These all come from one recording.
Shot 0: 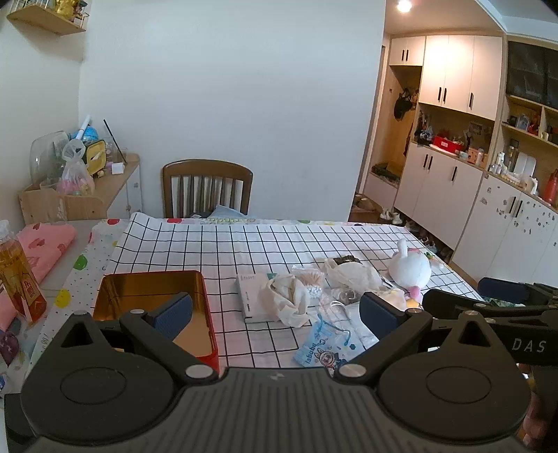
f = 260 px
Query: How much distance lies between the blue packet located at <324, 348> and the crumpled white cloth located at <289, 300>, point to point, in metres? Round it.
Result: 0.11 m
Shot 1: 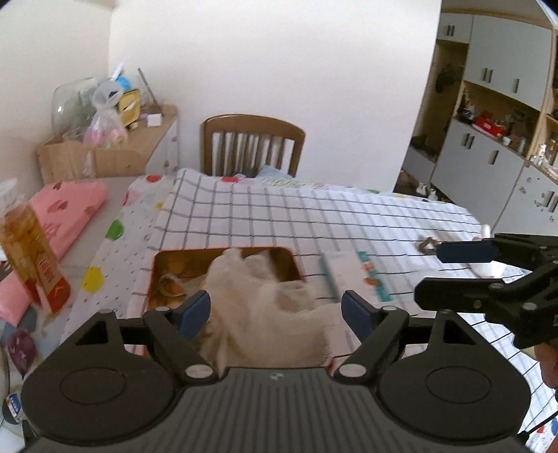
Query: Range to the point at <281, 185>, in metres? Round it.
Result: 0.62 m
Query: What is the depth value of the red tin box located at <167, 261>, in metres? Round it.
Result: 0.32 m
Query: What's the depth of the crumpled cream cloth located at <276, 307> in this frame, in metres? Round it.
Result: 0.26 m
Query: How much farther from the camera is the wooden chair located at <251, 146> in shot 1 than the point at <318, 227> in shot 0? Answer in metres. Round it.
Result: 0.39 m
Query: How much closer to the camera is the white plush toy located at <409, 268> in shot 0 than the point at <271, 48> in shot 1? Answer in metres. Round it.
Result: 0.42 m
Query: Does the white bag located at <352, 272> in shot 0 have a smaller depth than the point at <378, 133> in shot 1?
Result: Yes
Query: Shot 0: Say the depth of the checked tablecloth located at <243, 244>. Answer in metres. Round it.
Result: 0.65 m
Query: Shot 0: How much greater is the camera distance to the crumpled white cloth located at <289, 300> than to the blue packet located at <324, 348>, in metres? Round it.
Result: 0.06 m
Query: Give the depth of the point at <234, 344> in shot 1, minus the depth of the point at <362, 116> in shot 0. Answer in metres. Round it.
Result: -1.15 m
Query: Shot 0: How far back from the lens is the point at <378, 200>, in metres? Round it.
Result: 3.07 m
